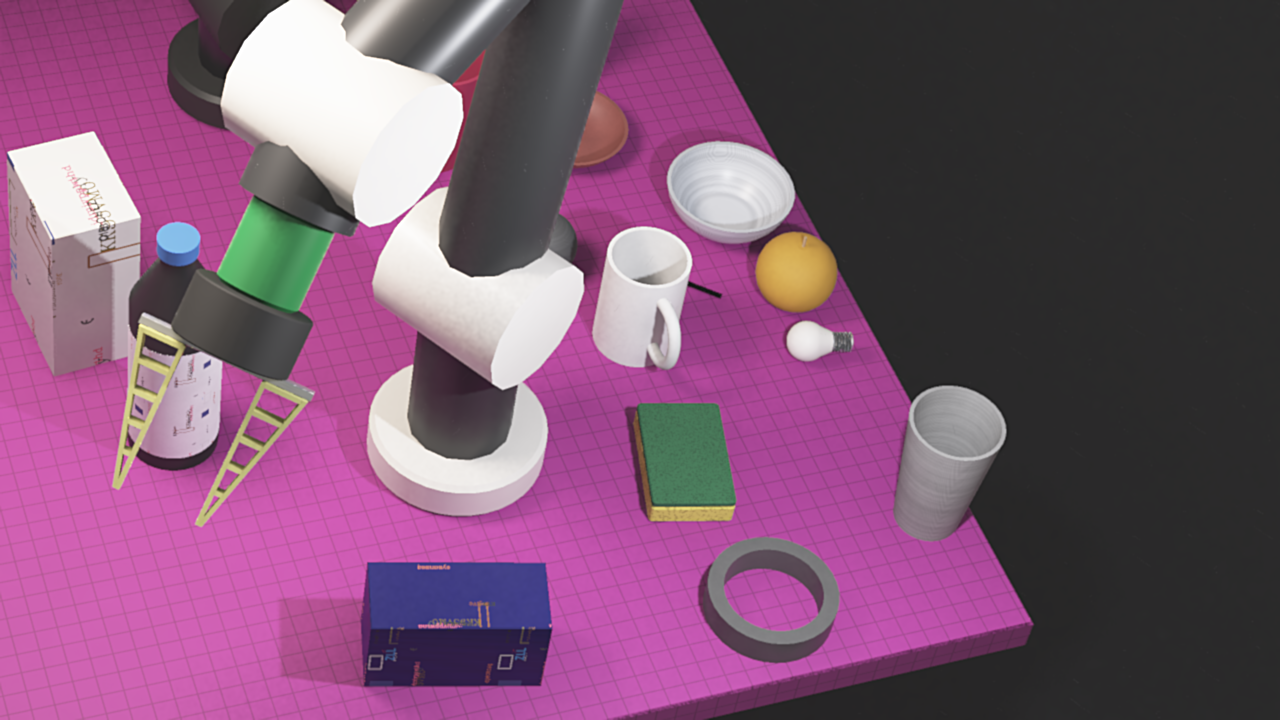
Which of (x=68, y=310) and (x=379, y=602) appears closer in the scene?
(x=379, y=602)

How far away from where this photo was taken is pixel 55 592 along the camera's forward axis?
6.563 ft

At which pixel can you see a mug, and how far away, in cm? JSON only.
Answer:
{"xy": [642, 298], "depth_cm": 217.0}

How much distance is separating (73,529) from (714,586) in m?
0.475

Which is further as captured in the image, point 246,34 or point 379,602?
point 246,34

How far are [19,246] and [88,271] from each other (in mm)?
87

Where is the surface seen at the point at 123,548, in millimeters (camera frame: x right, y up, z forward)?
(-380, -139, 2035)

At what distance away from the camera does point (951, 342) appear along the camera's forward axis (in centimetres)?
351.8

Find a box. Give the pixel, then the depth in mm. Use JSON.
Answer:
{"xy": [455, 624], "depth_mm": 1943}

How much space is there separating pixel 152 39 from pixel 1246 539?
5.203ft

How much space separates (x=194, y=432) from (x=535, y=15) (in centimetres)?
45.4

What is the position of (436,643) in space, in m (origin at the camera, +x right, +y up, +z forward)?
(-0.143, -0.200, 1.953)

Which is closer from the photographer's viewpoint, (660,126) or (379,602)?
(379,602)

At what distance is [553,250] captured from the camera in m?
2.240

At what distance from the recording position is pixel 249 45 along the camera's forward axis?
1.734 m

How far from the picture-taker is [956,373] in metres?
3.483

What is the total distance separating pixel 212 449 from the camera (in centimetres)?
210.3

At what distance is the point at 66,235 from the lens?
6.654 ft

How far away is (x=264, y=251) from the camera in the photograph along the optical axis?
1745 millimetres
